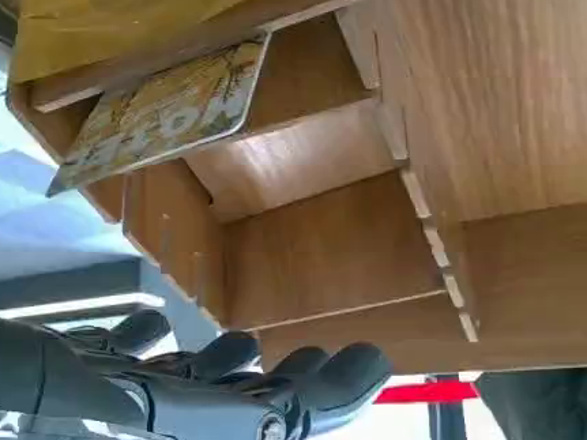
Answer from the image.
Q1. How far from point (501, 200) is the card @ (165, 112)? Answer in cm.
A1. 15.3 centimetres

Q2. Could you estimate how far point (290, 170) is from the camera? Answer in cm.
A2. 23.9 centimetres

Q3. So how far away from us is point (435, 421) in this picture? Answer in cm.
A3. 318.6 centimetres

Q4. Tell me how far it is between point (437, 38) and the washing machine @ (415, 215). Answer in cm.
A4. Washing machine not visible

